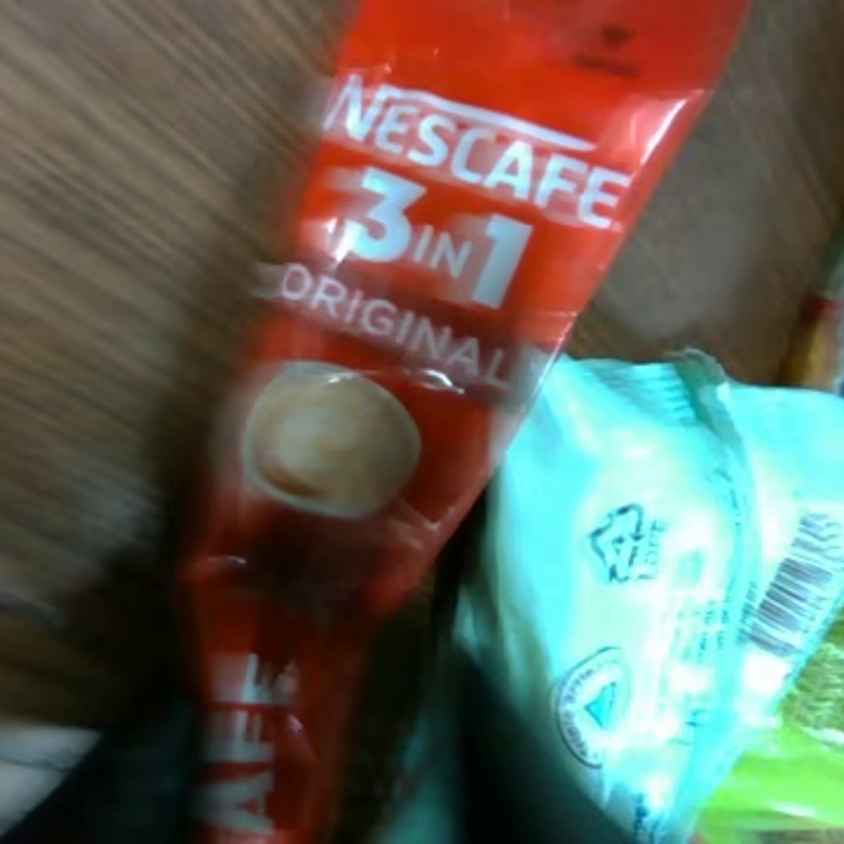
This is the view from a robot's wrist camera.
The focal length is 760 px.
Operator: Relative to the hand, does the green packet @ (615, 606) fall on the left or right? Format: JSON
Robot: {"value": "right"}
